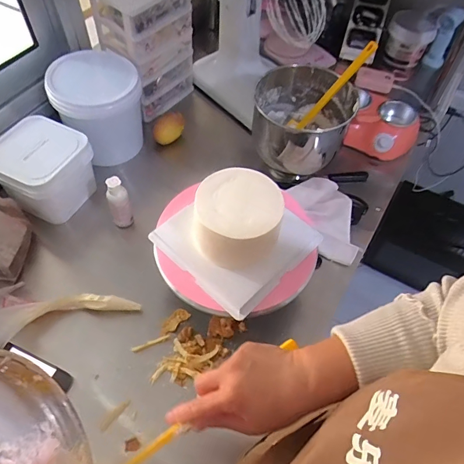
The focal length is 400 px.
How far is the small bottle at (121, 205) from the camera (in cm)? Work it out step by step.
Edge pixels: (111, 176), (126, 227)
Actual size ≈ 11.2 cm
Size in pixels = √((126 - 111)² + (227 - 176)²) = 53 px
Depth = focal length · actual size / size in pixels = 400 · 11.2 / 53 = 84.5 cm
